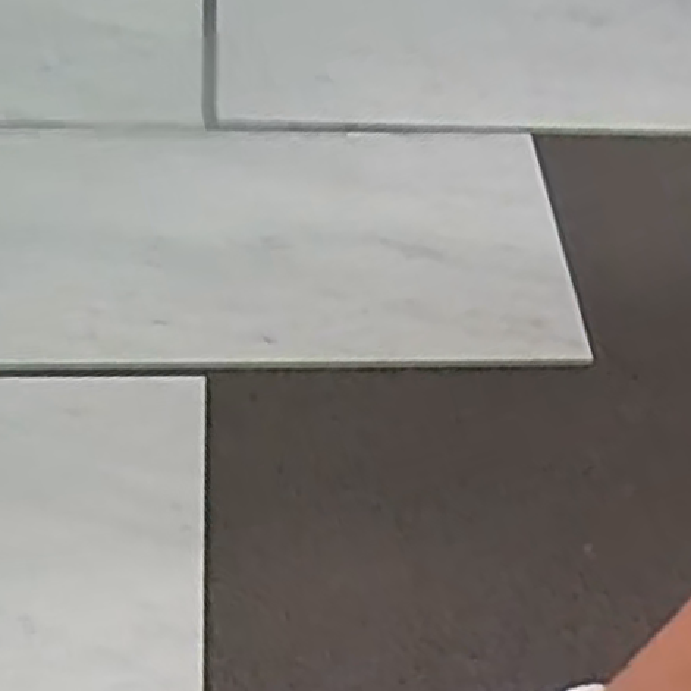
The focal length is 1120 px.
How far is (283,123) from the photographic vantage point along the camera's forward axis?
46.27 inches

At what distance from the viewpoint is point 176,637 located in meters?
0.804

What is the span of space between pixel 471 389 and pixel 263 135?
1.227ft

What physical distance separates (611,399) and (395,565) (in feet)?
0.776

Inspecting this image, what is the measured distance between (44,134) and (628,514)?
67.8 centimetres

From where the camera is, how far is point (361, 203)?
110.9cm

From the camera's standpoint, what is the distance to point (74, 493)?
0.876 metres

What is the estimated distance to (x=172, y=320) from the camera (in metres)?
0.992

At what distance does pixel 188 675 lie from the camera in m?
0.788

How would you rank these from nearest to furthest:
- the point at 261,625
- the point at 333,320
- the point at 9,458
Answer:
1. the point at 261,625
2. the point at 9,458
3. the point at 333,320

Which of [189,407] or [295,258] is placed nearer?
[189,407]

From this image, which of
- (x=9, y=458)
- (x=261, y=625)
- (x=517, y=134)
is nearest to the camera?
(x=261, y=625)

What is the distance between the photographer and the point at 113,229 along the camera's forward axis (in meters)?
1.109

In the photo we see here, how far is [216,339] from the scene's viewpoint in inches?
38.72

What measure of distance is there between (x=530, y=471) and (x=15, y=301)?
0.475 meters

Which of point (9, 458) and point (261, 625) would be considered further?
point (9, 458)

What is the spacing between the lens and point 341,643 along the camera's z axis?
2.621 feet

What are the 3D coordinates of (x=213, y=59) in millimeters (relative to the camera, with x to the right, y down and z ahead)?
(-144, -309, 1211)

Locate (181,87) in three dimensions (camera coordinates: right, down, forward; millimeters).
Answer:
(-185, -289, 1252)

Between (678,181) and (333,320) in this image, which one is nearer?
(333,320)

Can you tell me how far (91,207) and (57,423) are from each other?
0.912 feet

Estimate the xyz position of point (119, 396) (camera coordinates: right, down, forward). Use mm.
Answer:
(-192, 44, 943)

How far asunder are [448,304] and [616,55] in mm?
415
